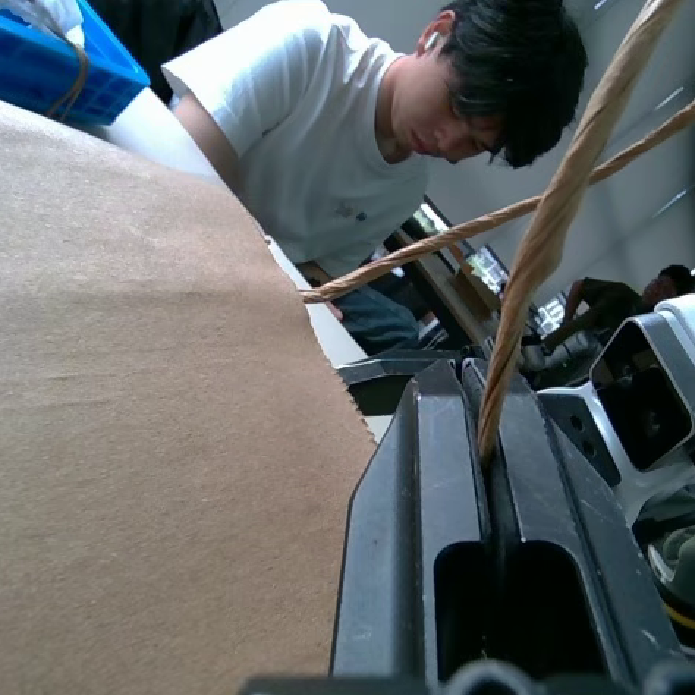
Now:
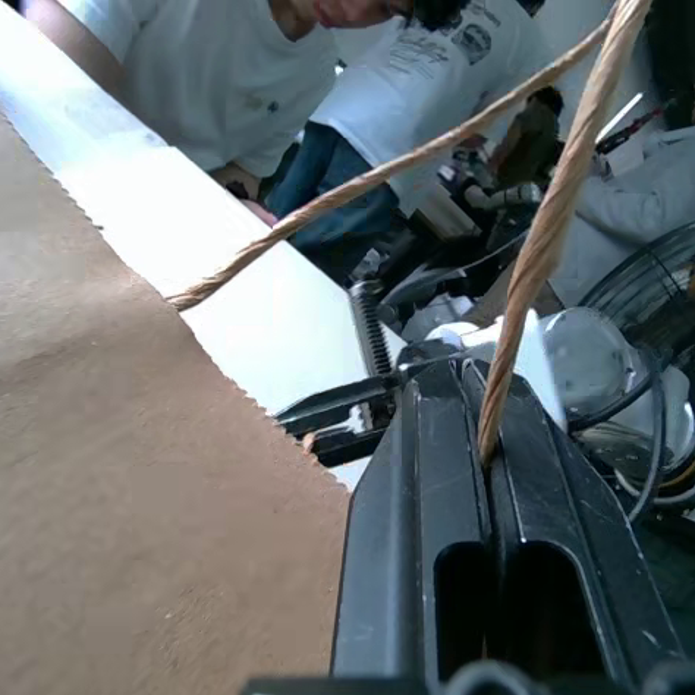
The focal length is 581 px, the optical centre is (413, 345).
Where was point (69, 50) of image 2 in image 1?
[200, 143]
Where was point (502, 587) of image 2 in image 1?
on the gripper
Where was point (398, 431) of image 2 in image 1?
on the gripper
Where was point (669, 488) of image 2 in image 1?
out of view
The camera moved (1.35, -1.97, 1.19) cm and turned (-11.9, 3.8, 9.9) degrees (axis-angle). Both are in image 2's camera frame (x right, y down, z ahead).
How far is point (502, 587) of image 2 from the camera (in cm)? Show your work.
Same point in image 1: it moves with the camera, so can't triangulate
Estimated depth ~ 6.2 cm
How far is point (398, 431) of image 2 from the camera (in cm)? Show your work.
Same point in image 1: it moves with the camera, so can't triangulate
Estimated depth ~ 7.5 cm
